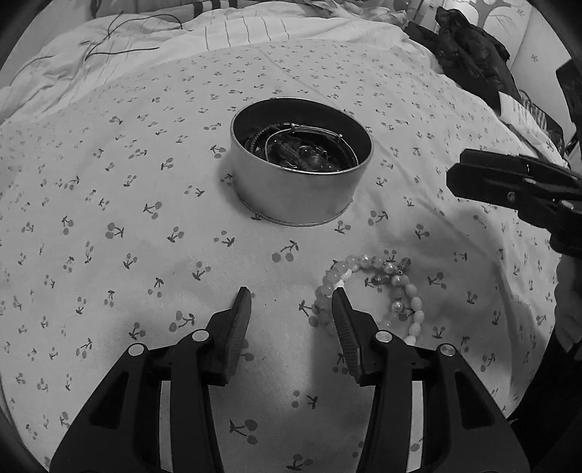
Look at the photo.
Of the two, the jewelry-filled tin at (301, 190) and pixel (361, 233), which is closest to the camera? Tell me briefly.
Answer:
The jewelry-filled tin at (301, 190) sits closer.
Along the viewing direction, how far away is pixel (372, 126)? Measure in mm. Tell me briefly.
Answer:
Pixel (372, 126) sits about 217 mm away.
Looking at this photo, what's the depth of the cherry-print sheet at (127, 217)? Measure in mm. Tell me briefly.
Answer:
Its depth is about 134 mm.
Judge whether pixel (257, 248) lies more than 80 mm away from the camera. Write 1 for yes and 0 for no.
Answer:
1
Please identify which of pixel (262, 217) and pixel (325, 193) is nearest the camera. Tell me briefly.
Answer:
Pixel (325, 193) is the nearer one.
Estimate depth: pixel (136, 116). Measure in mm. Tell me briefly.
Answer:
Maybe 192 mm.
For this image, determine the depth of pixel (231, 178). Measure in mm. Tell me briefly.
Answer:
About 164 mm.
